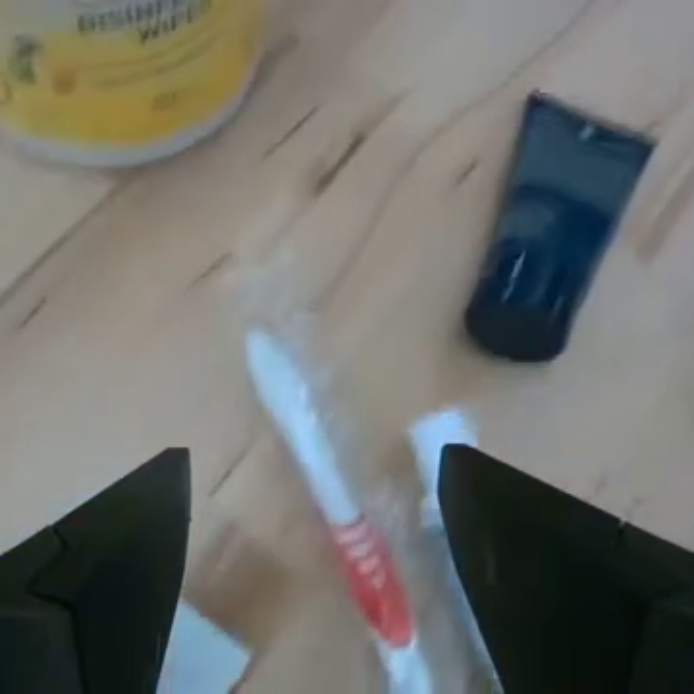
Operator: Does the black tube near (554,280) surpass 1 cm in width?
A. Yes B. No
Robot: A. Yes
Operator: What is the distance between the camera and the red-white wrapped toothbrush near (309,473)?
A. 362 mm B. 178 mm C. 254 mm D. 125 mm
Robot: B. 178 mm
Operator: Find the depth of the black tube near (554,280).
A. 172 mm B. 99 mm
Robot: A. 172 mm
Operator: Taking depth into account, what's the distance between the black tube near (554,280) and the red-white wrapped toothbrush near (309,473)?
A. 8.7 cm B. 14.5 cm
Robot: A. 8.7 cm
